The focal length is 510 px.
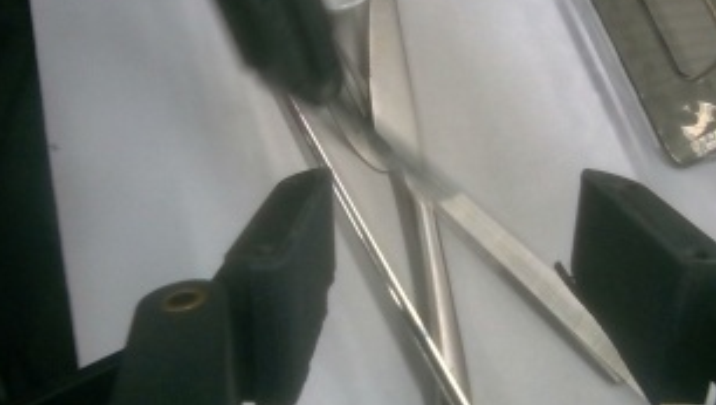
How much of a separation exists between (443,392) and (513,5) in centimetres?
20.1

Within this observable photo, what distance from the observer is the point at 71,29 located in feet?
0.73

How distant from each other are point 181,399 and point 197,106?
0.18 m

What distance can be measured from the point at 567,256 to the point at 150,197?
180mm

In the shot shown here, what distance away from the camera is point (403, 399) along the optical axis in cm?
19.9

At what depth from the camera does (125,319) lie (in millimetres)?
194

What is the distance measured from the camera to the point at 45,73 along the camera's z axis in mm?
216

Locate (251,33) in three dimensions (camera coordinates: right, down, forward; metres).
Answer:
(-0.031, -0.050, 0.151)

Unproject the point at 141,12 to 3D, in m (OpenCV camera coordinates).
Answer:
(-0.096, -0.085, 0.231)

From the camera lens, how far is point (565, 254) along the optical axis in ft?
0.75

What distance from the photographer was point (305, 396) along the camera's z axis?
19.5cm

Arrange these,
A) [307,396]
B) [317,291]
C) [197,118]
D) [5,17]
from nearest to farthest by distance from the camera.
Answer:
[317,291] < [307,396] < [197,118] < [5,17]

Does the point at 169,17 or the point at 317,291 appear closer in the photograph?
the point at 317,291

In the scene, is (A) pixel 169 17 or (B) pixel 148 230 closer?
(B) pixel 148 230

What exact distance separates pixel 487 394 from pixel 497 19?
18.6 centimetres

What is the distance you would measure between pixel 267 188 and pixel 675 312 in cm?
17.0

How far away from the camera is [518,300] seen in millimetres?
217

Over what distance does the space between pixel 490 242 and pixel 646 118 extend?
120mm

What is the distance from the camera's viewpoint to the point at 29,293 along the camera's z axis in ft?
0.83

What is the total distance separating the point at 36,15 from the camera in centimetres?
22.3

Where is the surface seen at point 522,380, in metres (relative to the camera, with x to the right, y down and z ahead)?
(0.068, 0.073, 0.208)

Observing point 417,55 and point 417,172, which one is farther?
point 417,55

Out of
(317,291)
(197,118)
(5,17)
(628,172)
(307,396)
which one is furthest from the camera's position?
(5,17)
